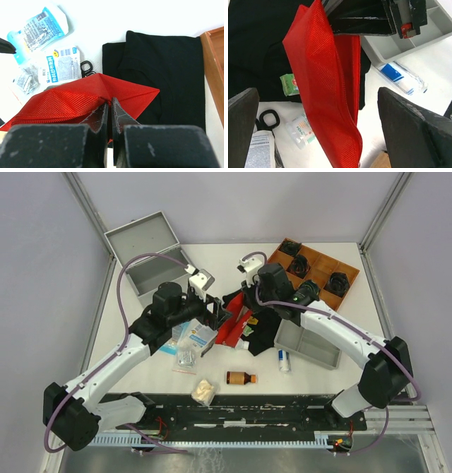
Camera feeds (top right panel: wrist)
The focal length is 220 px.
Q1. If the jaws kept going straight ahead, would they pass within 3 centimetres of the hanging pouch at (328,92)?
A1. Yes.

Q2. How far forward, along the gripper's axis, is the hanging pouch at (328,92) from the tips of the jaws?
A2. Approximately 0.010 metres.

